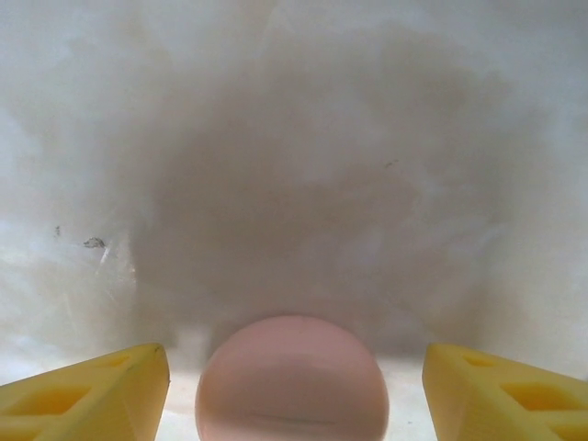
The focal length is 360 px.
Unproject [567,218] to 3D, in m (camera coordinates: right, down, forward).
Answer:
(0.069, -0.002, 0.090)

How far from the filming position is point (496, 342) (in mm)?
100

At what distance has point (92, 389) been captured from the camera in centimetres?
6.8

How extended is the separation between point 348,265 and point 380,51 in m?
0.051

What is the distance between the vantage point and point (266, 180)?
8.8 cm

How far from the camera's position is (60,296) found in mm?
97

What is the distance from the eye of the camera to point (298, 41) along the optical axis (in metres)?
0.079

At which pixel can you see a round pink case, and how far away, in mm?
(291, 390), 77 mm

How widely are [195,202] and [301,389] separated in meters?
0.050

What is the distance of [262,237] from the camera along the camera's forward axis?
0.302ft

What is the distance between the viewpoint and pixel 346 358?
80mm

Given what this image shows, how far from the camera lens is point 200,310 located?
0.321ft

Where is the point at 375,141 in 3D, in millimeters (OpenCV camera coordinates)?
(19, -19, 85)

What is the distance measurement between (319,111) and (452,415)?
0.243ft

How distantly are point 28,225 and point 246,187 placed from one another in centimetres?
5.7
